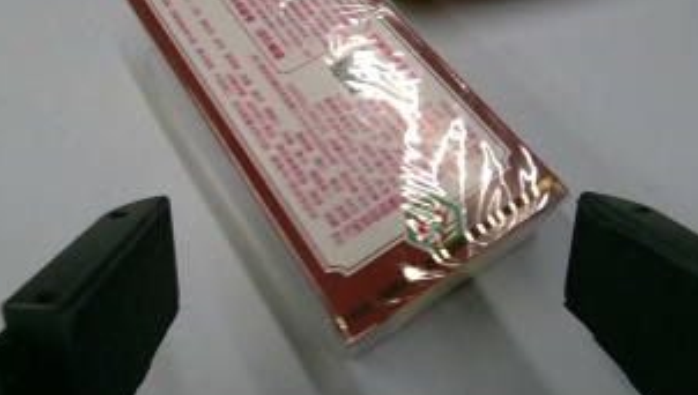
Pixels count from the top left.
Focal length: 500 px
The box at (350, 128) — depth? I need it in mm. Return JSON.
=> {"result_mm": 122}
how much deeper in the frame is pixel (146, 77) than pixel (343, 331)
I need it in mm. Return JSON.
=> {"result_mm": 56}
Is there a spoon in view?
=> No, there's no spoon.
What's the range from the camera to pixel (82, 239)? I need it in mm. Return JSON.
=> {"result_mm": 75}
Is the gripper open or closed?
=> The gripper is open, with its fingers apart.
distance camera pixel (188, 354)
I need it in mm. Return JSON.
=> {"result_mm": 125}
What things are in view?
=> A red and white box in shiny clear wrap lies on a pale surface between two black gripper fingers, with part of a blurry object at the top edge.
